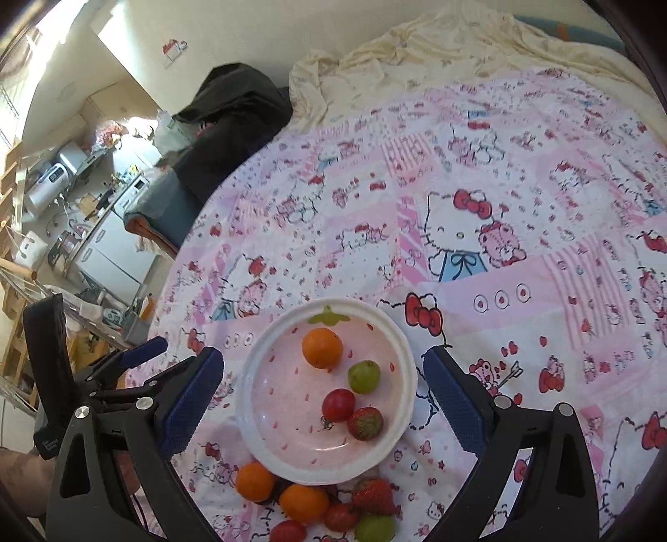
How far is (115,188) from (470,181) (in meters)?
3.245

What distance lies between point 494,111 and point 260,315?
1.849 ft

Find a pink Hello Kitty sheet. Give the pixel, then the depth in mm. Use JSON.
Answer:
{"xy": [500, 208], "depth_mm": 240}

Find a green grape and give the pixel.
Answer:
(374,528)

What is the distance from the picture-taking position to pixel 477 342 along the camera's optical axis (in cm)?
18.9

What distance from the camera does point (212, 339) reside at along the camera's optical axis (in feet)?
1.141

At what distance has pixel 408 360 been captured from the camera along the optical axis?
0.208 metres

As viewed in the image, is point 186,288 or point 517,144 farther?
point 186,288

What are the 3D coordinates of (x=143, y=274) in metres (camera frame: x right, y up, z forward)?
(-1.871, 0.024, 2.205)

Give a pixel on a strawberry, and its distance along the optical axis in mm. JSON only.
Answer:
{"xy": [364, 422], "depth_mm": 186}

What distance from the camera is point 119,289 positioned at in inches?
75.44

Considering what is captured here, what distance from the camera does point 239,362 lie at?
311 mm

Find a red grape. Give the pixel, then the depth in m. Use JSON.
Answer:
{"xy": [337, 404], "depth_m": 0.213}

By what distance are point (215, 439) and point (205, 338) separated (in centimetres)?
15.5

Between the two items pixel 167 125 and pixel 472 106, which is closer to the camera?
pixel 472 106

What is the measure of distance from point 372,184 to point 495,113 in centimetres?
31.0

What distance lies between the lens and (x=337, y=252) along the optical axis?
13.44 inches

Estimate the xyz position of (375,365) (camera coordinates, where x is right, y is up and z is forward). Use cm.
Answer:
(4.8, -8.1, 22.2)

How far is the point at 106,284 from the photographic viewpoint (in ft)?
5.873

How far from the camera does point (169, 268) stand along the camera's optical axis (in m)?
2.090

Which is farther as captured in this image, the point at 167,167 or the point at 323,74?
the point at 323,74
